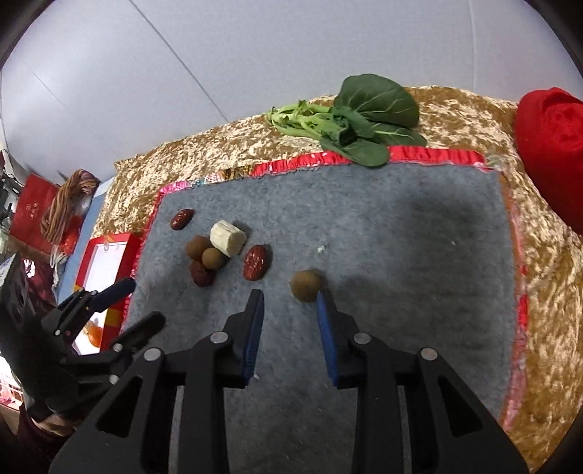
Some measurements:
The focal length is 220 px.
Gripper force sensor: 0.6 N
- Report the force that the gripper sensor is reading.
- The gripper force sensor reads 0.6 N.
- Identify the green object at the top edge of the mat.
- It is a bunch of leafy greens with pale green stems.
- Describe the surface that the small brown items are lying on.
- A grey cloth mat with red trim
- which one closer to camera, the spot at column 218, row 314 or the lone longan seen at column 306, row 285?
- the lone longan seen at column 306, row 285
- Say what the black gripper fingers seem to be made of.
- Hard black plastic
